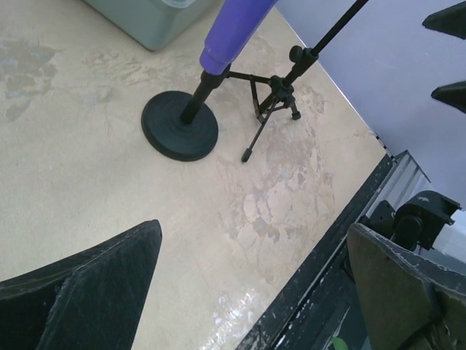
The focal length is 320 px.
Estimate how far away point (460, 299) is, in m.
0.063
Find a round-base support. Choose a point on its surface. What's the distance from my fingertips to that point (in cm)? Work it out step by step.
Where the fingertips would meet: at (253, 228), depth ≈ 14.8 cm
Round-base support: at (184, 141), depth ≈ 43.1 cm
Forward = object depth − fingertip depth = 43.1 − 14.8 = 28.3 cm
Right of the fingertips ≈ -10.9 cm
Down from the fingertips ≈ -7.2 cm
Total distance = √(forward² + right² + down²) = √(28.3² + (-10.9)² + (-7.2)²) = 31.2 cm
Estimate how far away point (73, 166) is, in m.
0.358
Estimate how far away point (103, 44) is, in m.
0.441
